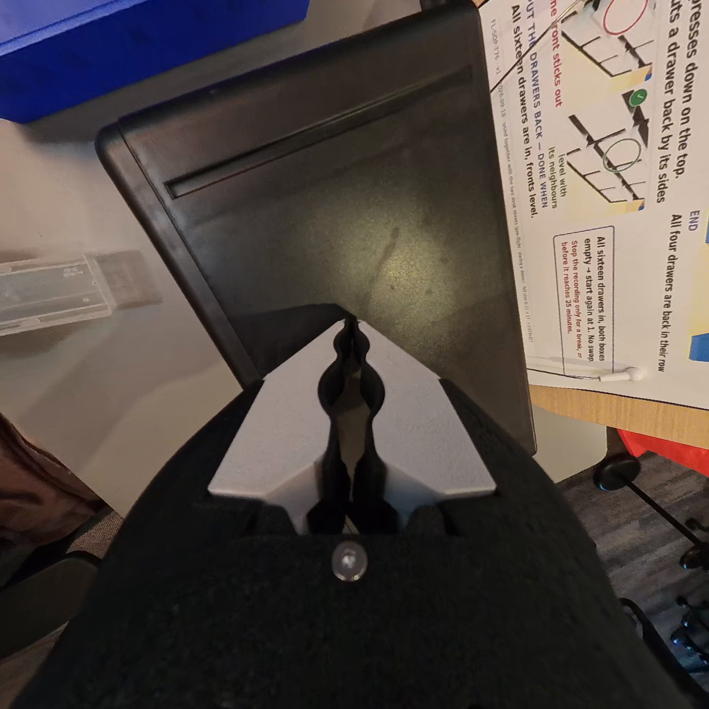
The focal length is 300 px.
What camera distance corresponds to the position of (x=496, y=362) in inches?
7.14

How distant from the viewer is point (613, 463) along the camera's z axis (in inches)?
60.84

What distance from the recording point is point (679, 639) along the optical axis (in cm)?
255.7

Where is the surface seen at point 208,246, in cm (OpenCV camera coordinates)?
(-6.3, -4.7, 12.8)

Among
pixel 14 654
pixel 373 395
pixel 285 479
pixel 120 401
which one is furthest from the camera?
pixel 14 654

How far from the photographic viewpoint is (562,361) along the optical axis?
10.36 inches

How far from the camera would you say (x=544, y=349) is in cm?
26.8

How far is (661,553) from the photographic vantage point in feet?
6.822

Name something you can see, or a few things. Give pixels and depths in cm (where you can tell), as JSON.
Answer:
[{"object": "printed instruction sheet", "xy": [613, 191], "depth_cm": 18.4}, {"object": "cabinet", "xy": [326, 214], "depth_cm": 13.3}, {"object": "clear drawer", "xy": [50, 295]}]

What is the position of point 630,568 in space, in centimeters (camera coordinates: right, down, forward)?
(192.1, 149.2, 207.0)

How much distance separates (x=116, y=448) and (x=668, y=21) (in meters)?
0.580

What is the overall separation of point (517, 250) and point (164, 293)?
350 mm

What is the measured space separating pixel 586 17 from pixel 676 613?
4142 mm

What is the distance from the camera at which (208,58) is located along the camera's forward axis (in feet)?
0.864

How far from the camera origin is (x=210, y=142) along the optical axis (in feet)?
0.380

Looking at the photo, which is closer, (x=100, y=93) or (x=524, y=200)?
(x=524, y=200)

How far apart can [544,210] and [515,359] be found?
0.115 metres

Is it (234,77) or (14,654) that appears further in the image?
(14,654)
